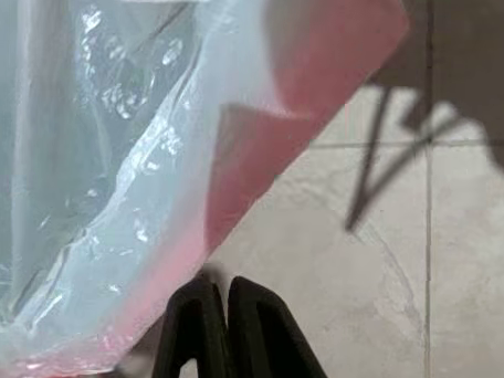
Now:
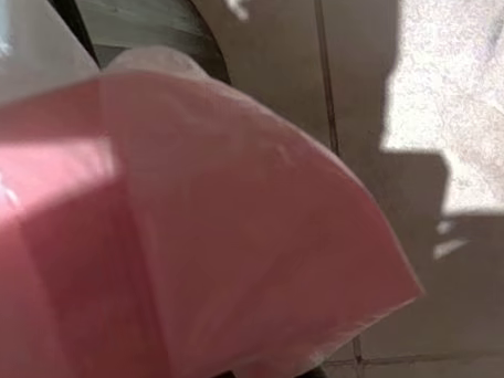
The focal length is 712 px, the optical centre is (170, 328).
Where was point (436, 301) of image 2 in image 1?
[502, 93]
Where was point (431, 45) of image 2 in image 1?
out of view
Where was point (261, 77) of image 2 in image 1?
out of view
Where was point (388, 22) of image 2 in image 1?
out of view
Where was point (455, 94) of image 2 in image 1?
out of view
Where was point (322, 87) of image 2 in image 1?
out of view
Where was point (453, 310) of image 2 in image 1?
out of view
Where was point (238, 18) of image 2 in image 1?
out of view
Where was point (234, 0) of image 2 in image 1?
out of view
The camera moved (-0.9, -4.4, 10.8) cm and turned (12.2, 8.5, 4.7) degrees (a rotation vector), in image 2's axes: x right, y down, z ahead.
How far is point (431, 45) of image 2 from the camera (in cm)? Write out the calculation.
Match in image 1: out of view, so can't triangulate
Depth by eye ~ 30.8 cm
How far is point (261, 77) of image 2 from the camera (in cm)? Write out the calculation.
Match in image 1: out of view, so can't triangulate
Depth by eye ~ 33.0 cm
